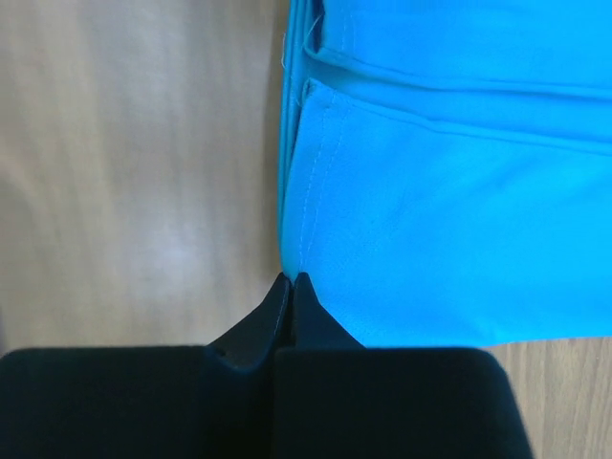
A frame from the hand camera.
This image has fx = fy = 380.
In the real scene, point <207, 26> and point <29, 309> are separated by sixteen centimetres, point to point.
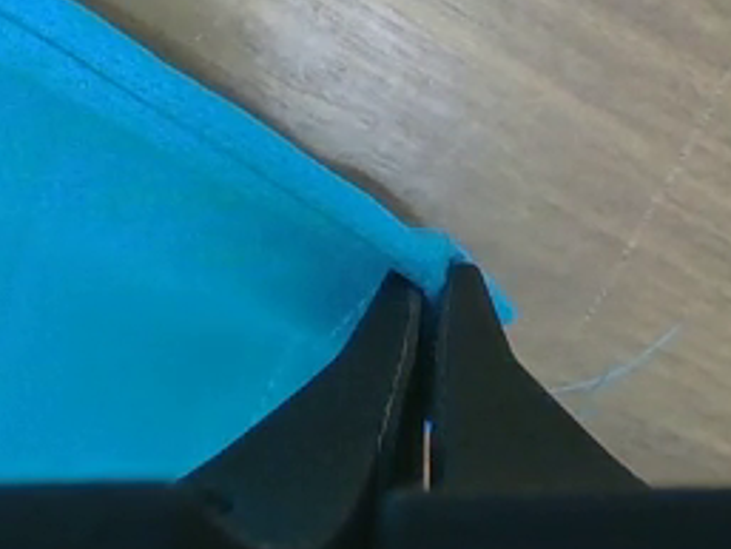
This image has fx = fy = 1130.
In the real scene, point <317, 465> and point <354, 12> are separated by nine centimetres, point to point.
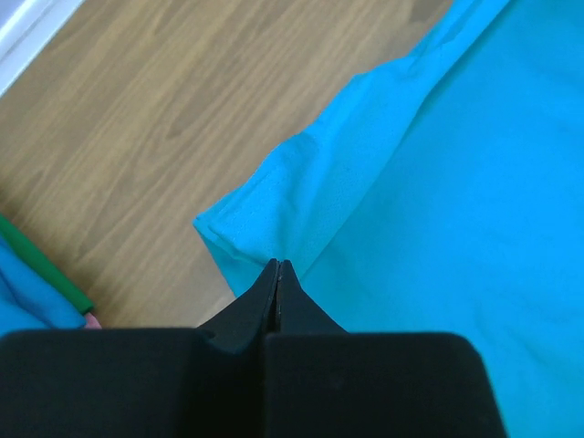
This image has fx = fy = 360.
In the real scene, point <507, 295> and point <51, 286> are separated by thirty-two centimetres, point to point.
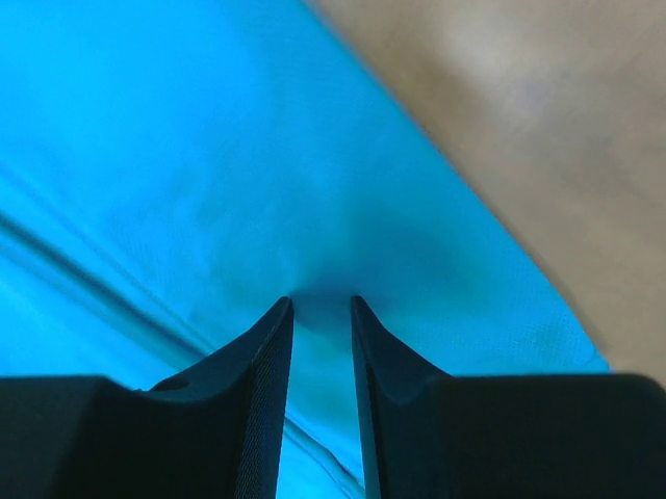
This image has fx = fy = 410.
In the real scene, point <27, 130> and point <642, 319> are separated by twenty-two centimetres, point to point.
